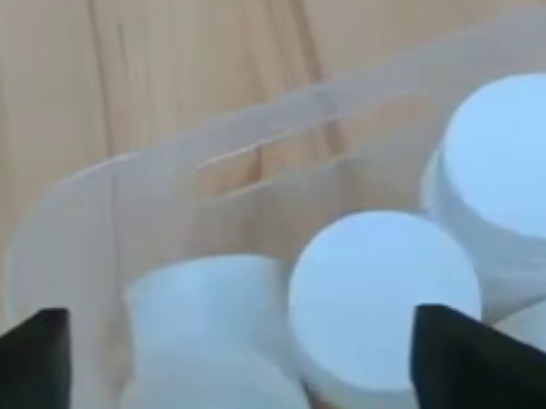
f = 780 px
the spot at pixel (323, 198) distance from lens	23.8 centimeters.
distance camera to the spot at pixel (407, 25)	25.5 centimeters.
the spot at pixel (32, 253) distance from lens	24.2 centimeters.
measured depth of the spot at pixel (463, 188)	15.6 centimeters.
